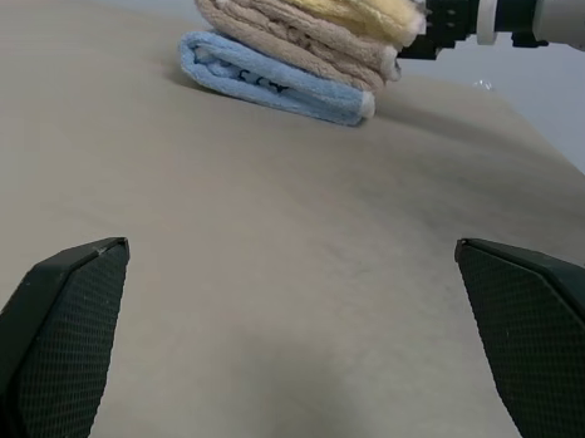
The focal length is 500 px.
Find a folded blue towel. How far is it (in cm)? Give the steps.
Position in the image: (266, 75)
Edge pixels: (179, 48), (363, 119)
Apparent size = sqrt((363 - 179)**2 + (119 - 48)**2) = 197 px
Real size ~ 14.4 cm
Distance = focal length * real size / apparent size = 500 * 14.4 / 197 = 36.5 cm
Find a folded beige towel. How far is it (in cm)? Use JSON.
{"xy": [280, 32], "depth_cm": 34.2}
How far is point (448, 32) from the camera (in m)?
0.345
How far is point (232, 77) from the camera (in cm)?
37.0
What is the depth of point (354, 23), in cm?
32.8
